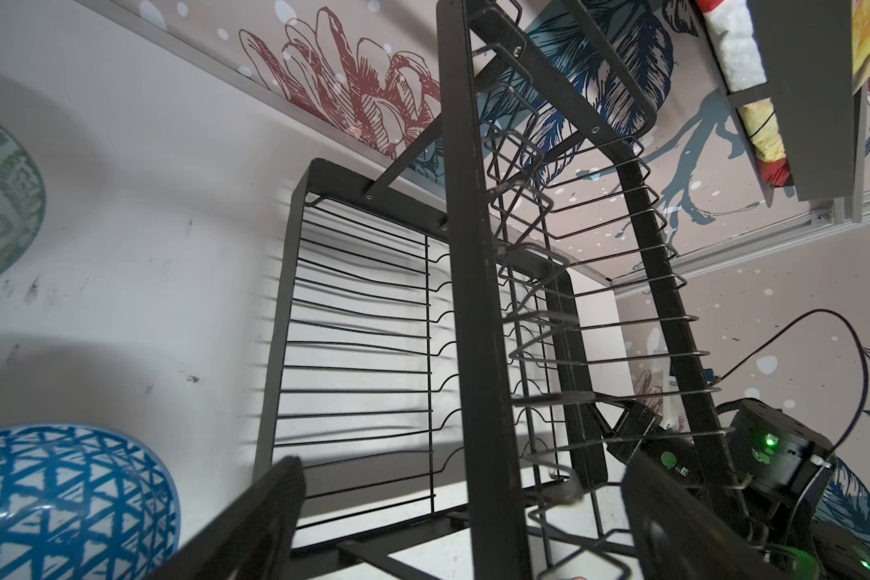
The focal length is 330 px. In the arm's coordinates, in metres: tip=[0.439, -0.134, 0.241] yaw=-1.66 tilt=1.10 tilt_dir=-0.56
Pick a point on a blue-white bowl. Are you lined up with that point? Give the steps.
Blue-white bowl: pixel (73, 501)
Spot straight below the gripper: (254, 462)
Error right in the image ≈ -0.087 m
Error up in the image ≈ -0.017 m
Image right, in the arm's axes = (cos(yaw), sin(yaw)) = (cos(-1.66), sin(-1.66)) = (-0.089, -0.996)
Image up, in the arm's axes = (-sin(yaw), cos(yaw)) = (0.996, -0.089)
Move = error right × image right + error up × image up = -0.087 × (-0.089, -0.996) + (-0.017) × (0.996, -0.089) = (-0.009, 0.088) m
New position = tip + move = (0.439, -0.134) + (-0.009, 0.088) = (0.430, -0.046) m
Distance to move = √((-0.009)² + 0.088²) = 0.088 m
Lined up (within 0.02 m)? 0.088 ≥ 0.02, so no
